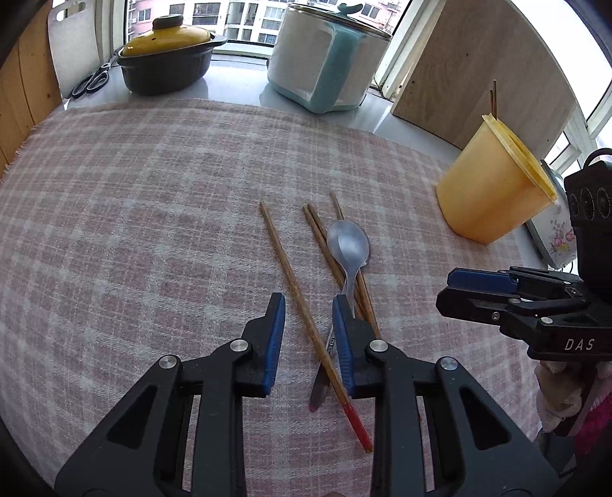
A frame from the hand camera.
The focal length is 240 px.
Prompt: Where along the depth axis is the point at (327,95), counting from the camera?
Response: roughly 24.8 centimeters

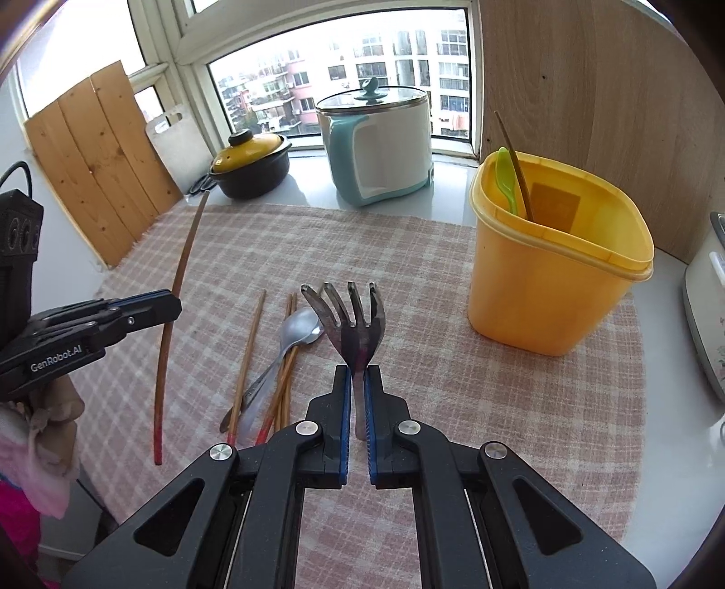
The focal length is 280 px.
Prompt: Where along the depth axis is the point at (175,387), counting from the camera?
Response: roughly 25.9 centimeters

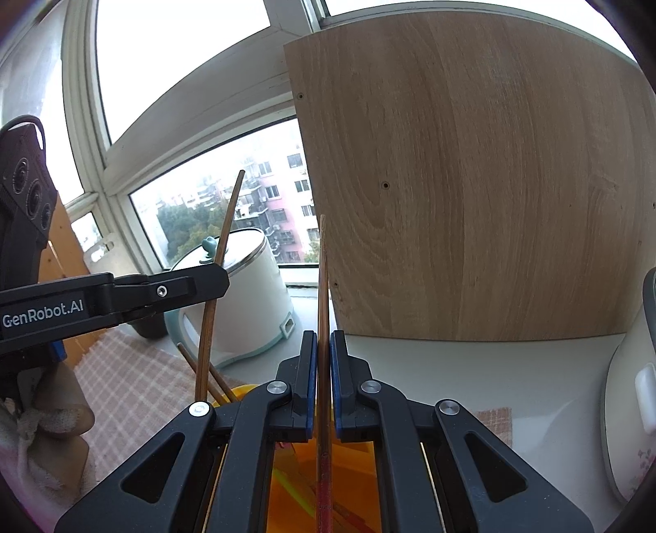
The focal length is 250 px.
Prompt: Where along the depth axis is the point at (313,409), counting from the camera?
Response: roughly 7.3 centimeters

